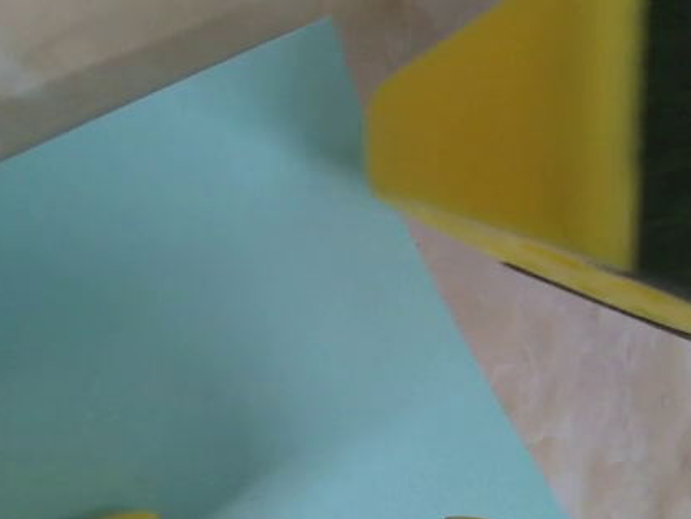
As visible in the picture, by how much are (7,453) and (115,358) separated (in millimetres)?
19

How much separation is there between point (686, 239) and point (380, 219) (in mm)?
83

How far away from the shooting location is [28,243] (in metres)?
0.08

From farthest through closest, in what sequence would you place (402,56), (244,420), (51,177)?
(402,56), (244,420), (51,177)

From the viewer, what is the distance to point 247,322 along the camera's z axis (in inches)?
4.25

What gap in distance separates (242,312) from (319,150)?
34mm

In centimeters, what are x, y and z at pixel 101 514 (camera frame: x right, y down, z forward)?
(-3.5, 3.6, 8.8)

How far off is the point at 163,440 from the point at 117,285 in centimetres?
2.5

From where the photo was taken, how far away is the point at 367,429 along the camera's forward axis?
0.419ft

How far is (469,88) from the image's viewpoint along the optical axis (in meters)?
0.07

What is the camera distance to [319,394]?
119 millimetres

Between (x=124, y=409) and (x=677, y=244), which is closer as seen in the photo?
(x=677, y=244)

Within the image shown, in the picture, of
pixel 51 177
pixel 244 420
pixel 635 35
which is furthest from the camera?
pixel 244 420

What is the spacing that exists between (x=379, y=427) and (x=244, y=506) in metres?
0.04

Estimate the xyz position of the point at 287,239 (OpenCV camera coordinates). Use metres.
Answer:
(-0.010, -0.003, 0.115)

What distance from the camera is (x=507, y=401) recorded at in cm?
16.4

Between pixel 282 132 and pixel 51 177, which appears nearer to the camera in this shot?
pixel 51 177

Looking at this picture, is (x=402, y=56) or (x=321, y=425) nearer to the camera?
(x=321, y=425)

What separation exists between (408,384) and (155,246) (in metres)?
0.07

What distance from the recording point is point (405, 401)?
136mm

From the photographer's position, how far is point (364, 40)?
13.1cm

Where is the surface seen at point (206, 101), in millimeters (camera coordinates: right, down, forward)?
(-22, -25, 104)

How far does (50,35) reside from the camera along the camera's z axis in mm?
87
